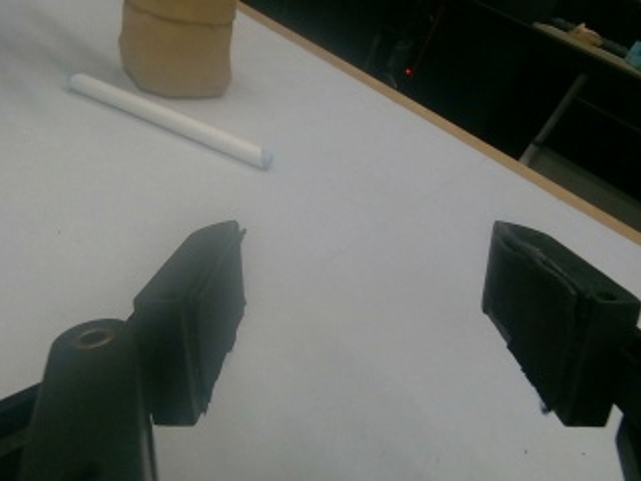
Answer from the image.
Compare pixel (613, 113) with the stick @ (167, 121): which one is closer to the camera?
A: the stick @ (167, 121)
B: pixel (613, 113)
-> A
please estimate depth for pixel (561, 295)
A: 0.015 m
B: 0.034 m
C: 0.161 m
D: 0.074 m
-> D
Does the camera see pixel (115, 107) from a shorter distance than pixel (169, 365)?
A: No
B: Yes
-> A
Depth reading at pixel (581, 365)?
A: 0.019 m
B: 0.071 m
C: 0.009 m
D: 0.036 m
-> B
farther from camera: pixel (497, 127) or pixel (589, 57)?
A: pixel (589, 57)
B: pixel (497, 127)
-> B
